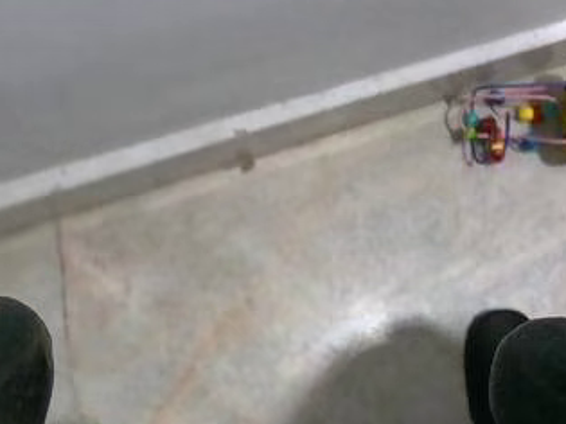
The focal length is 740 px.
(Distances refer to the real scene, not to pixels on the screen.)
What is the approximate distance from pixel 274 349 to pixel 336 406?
7.6cm

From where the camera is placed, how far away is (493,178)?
27.65 inches

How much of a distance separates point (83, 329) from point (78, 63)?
30.2 centimetres

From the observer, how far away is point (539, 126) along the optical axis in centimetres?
71.1

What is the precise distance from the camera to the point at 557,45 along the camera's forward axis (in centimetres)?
65.7

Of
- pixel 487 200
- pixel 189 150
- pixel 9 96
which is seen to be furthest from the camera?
pixel 487 200

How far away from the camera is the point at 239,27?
0.43 m

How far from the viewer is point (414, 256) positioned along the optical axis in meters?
0.68

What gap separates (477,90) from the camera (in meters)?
0.70

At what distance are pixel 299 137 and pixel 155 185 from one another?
134 millimetres

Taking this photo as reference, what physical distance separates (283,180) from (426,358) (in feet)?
0.68

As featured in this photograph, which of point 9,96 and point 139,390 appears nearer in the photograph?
point 9,96

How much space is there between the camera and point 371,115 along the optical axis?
2.190 feet

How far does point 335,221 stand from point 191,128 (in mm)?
172

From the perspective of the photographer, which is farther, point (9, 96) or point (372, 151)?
point (372, 151)

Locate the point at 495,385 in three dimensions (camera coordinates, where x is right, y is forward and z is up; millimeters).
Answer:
(30, 103, -25)

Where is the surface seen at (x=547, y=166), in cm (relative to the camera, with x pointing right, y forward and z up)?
(24.7, 71.2, 4.1)

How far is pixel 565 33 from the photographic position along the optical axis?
2.106ft

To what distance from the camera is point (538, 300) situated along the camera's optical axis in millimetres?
688

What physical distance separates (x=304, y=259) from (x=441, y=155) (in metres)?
0.16

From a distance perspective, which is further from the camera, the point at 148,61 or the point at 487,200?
the point at 487,200

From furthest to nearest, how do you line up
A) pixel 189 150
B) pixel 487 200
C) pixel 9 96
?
1. pixel 487 200
2. pixel 189 150
3. pixel 9 96

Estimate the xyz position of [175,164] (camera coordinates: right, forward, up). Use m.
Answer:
(-0.090, 0.611, 0.039)
